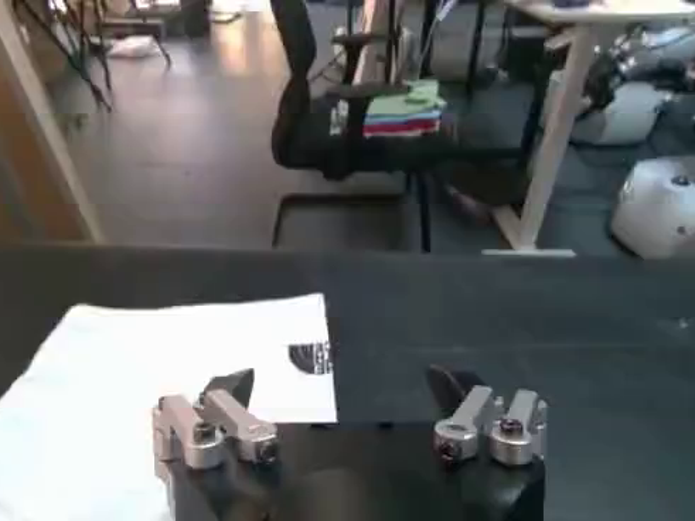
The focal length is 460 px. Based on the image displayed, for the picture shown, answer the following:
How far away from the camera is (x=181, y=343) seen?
29.8 cm

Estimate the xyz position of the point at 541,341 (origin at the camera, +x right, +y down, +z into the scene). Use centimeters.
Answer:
(12.6, 5.3, 30.7)

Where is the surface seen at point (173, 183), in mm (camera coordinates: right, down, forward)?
(-845, -373, 2196)

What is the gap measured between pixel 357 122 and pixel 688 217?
1.132 metres

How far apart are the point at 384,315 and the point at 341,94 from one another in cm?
100.6

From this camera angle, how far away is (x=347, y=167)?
1388 millimetres

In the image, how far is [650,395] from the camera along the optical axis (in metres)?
0.277

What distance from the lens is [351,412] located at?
0.261 m

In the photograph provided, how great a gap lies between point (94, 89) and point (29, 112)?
255.4 cm

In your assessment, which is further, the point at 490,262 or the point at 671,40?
the point at 671,40

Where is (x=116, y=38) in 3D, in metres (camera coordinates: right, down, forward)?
(-2.121, -2.033, 4.116)

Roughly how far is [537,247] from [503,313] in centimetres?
156.5

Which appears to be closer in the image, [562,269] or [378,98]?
[562,269]

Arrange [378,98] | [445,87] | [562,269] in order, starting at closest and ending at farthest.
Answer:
[562,269] → [378,98] → [445,87]

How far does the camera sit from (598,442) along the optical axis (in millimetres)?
252

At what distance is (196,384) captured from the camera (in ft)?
0.897

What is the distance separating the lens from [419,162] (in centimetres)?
138.2

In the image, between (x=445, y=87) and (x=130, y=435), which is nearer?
(x=130, y=435)

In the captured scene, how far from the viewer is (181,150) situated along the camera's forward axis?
8.146 feet

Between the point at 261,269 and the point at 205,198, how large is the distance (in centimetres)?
184.6

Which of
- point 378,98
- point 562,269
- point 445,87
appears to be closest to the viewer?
point 562,269

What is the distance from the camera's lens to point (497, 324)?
31.7 cm

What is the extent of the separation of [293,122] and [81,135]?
6.227 feet
